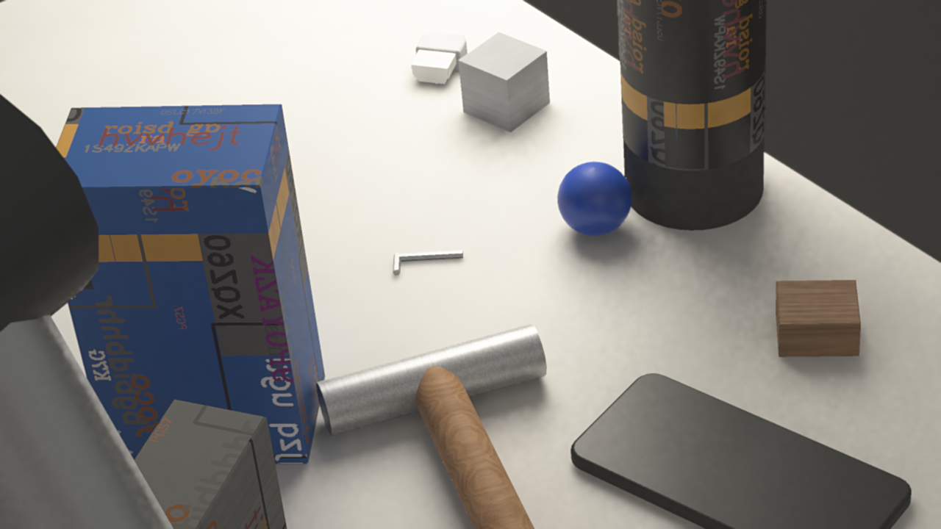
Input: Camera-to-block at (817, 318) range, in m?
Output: 1.039 metres
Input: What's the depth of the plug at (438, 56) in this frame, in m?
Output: 1.261 metres
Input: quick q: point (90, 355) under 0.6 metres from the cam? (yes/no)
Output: no
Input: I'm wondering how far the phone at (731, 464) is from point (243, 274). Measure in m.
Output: 0.242 metres
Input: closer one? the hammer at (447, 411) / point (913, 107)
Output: the hammer at (447, 411)
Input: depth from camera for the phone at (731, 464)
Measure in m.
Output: 0.984 metres
